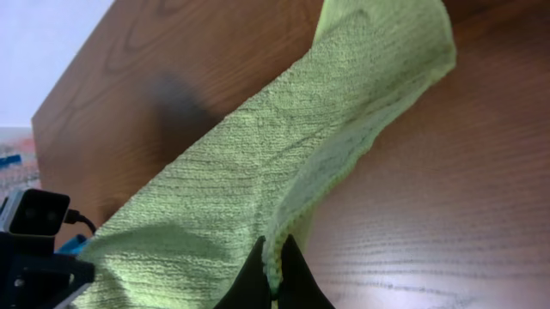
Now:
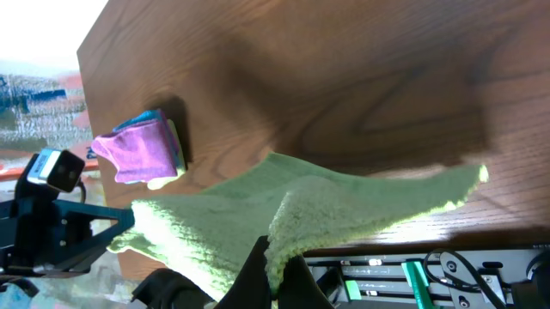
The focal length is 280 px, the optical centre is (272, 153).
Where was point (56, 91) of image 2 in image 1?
[9, 157]
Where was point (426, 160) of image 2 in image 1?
out of view
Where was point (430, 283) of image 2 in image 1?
out of view
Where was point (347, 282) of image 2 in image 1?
out of view
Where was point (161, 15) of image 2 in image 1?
[117, 108]
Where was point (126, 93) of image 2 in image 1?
[81, 185]
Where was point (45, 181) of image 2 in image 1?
moved
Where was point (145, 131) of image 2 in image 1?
hidden
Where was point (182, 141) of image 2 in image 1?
hidden
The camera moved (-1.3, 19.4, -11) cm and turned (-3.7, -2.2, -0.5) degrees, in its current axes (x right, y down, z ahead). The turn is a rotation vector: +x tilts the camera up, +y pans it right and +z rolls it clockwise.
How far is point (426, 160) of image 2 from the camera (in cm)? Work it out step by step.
Same point in image 1: out of view, so can't triangulate
Depth by eye ~ 32.0 cm
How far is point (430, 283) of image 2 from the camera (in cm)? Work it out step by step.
Same point in image 1: out of view, so can't triangulate
Depth by eye ~ 31.1 cm
